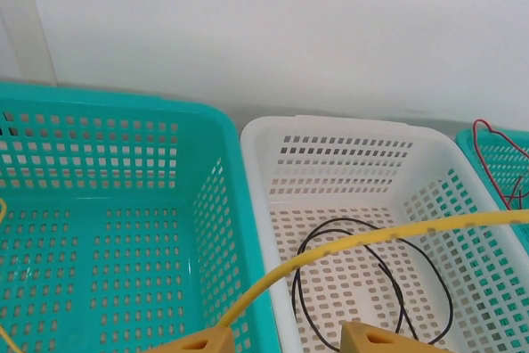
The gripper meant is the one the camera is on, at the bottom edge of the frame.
Right now, the teal basket at (129,244) is 279 millimetres from the gripper tips.
To be level with the white basket at (317,169), the gripper must still advance 306 millimetres.
The left/right gap between the gripper fingers and the white basket at (317,169) measures 38 millimetres right.
